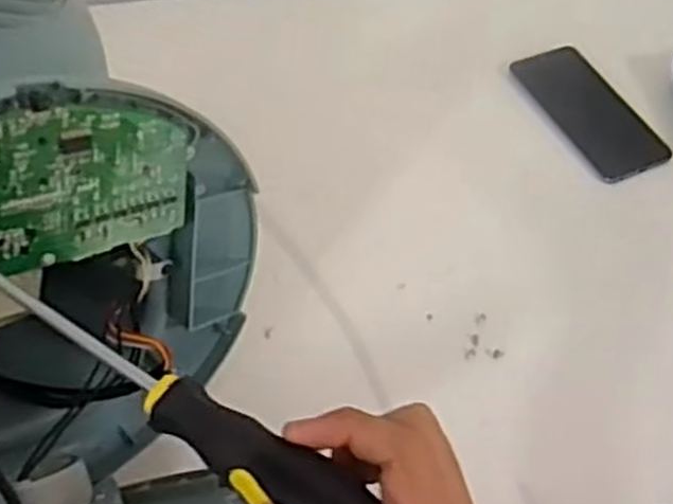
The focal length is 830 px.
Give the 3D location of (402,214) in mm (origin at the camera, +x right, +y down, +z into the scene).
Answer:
(54, -29, 649)

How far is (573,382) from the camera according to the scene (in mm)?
544

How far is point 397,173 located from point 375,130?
59 mm

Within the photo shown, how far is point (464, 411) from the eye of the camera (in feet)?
1.779

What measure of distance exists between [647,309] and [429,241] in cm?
17.1

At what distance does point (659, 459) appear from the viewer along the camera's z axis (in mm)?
506

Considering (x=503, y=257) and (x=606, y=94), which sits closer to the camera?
(x=503, y=257)

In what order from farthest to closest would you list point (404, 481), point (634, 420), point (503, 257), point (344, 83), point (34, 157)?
point (344, 83)
point (503, 257)
point (634, 420)
point (34, 157)
point (404, 481)

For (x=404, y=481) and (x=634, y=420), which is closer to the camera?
(x=404, y=481)

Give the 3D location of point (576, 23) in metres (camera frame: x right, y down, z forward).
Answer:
(0.231, -0.220, 0.769)

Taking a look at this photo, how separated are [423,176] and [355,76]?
14.7cm

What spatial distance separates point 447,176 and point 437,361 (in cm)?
18.0

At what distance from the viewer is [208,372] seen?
1.794ft

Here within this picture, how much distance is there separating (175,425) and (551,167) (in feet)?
1.445

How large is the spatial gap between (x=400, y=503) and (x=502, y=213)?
1.255 ft

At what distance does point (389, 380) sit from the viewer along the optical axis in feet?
1.823

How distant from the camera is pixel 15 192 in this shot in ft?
1.306

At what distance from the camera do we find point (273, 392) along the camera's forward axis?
1.810ft

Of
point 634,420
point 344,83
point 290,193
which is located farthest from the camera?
point 344,83

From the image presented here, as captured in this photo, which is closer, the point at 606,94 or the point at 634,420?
the point at 634,420

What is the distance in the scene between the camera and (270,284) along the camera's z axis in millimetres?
606

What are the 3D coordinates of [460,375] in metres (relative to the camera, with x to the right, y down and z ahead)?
(0.086, 0.084, 0.556)

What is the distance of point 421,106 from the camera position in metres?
0.738
